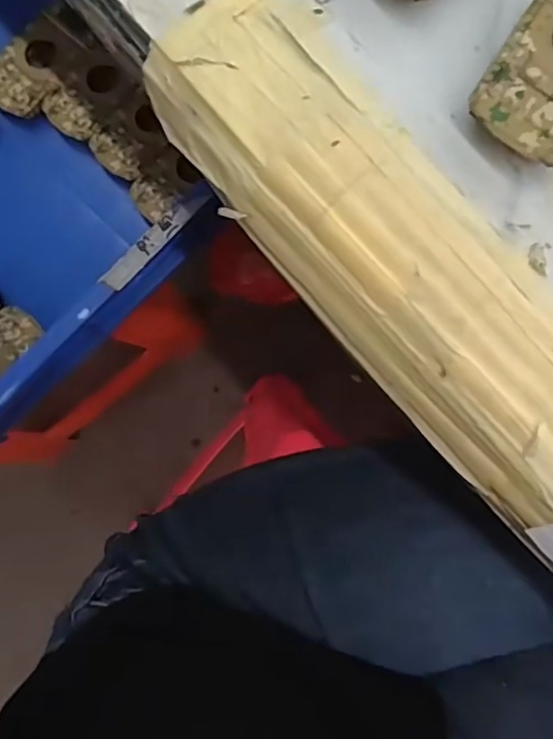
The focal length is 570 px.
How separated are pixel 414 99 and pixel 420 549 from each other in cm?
24.3

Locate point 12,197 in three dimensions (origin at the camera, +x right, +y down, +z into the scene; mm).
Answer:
(-212, -140, 459)

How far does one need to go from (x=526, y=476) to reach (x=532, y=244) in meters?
0.10

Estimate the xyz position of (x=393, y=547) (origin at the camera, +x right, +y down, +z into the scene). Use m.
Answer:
(0.069, 0.102, 0.343)

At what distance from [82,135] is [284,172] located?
0.28 m

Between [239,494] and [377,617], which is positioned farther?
[239,494]

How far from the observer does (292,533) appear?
1.192 ft

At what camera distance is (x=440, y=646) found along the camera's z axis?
13.92 inches

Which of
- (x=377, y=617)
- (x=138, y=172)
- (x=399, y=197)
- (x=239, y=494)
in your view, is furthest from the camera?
(x=138, y=172)

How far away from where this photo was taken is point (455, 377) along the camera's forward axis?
23.6cm

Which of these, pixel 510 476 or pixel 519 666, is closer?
pixel 510 476

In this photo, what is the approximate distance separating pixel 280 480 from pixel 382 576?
87 millimetres

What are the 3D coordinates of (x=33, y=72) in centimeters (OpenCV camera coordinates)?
(-19.2, -23.6, 44.0)

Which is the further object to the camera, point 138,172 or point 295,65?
point 138,172

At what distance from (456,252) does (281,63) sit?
112 millimetres

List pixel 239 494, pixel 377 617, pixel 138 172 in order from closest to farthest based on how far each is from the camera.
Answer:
pixel 377 617 → pixel 239 494 → pixel 138 172

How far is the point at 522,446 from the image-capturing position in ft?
0.77

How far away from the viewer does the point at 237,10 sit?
240 mm

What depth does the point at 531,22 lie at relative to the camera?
0.22 meters

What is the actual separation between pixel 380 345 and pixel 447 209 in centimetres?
6.5

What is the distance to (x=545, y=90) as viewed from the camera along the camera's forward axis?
22.1 cm

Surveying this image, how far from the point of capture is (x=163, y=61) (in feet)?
0.79

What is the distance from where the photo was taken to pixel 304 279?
0.25m
